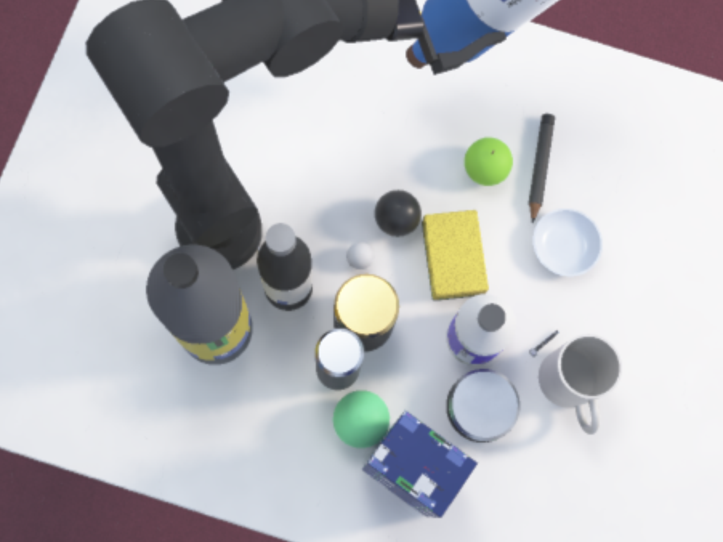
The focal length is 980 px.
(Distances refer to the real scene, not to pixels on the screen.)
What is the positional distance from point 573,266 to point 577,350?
0.107 meters

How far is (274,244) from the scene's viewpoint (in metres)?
0.989

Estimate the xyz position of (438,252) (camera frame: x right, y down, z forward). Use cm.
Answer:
(9.5, -2.3, 120.1)

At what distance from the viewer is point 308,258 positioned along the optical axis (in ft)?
3.522

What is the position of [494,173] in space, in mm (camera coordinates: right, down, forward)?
(165, -120, 1208)

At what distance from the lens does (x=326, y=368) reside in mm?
1059

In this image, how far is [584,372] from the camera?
1.199 m

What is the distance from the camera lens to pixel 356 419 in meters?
1.115

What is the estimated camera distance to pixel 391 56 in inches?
50.88

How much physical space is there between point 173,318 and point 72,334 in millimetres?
295

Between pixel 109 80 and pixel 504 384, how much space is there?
0.613 m

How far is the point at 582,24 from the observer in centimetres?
230.4

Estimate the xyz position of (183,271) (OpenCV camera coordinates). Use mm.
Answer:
(-162, 1, 897)

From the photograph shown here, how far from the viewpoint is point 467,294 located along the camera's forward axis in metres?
1.199

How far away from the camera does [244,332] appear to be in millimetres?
1125

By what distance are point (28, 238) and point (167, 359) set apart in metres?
0.232
